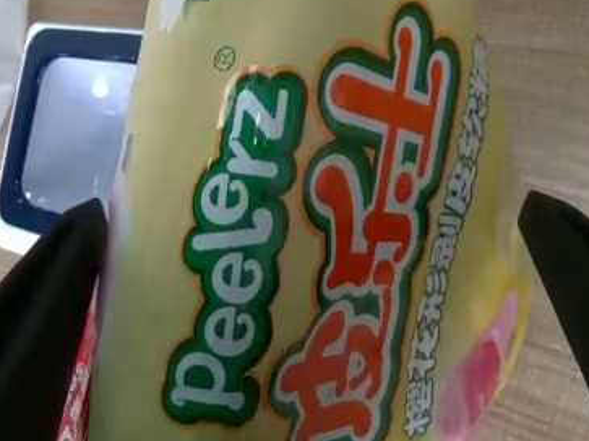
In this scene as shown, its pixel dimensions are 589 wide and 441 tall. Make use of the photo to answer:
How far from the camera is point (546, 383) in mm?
178

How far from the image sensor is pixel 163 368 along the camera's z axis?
0.078m

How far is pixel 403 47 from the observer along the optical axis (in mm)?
84

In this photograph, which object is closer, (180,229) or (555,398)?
(180,229)

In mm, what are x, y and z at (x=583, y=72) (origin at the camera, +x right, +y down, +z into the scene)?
(100, -51, 191)

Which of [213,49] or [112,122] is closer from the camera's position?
[213,49]

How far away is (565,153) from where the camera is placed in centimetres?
18.8

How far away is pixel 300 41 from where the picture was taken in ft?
0.251

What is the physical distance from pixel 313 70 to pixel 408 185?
0.025m

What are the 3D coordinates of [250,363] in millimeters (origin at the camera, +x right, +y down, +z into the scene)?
(-7, 21, 77)

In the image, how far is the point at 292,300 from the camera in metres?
0.079

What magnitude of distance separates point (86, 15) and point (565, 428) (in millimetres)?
288

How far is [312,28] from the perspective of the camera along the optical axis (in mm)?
77

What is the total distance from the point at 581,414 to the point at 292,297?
14.1 cm

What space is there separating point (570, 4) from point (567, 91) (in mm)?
33

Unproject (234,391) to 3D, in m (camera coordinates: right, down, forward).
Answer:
(-0.009, 0.025, 0.077)

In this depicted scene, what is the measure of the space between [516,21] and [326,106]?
6.18 inches

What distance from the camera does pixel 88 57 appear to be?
0.646 ft

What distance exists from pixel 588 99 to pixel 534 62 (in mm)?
23

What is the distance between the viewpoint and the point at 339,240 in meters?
0.082
